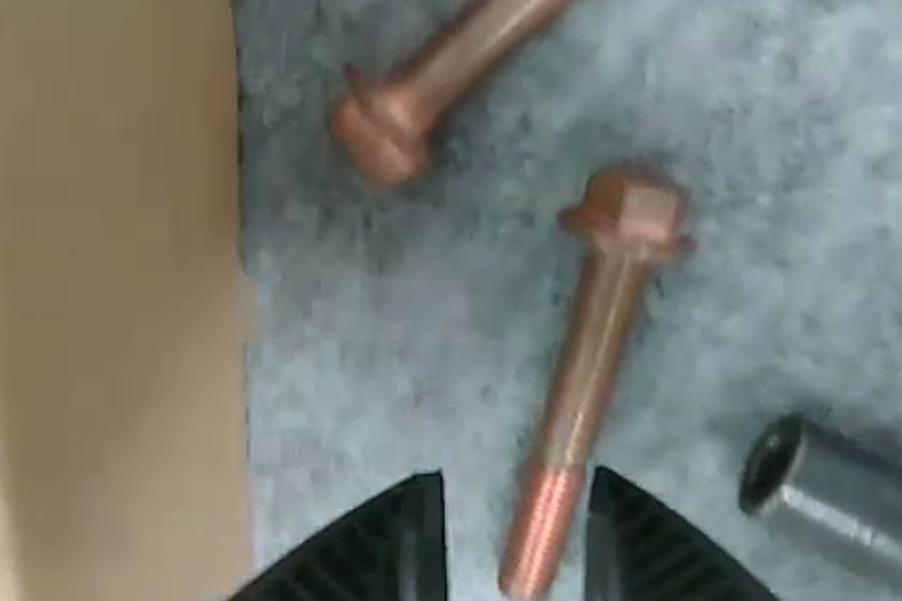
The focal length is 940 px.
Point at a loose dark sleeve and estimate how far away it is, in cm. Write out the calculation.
Pixel: (863, 510)
Endpoints: (843, 562), (892, 461)
Span in pixels = sqrt((892 - 843)^2 + (562 - 461)^2) = 112 px
Real span ≈ 1.7 cm
Depth = focal length * real span / span in pixels = 940 * 1.7 / 112 = 14.3 cm
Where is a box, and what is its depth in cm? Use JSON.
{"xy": [97, 259], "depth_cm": 11.3}
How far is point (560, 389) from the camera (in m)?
0.149
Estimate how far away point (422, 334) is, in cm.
15.9
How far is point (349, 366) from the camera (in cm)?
16.2
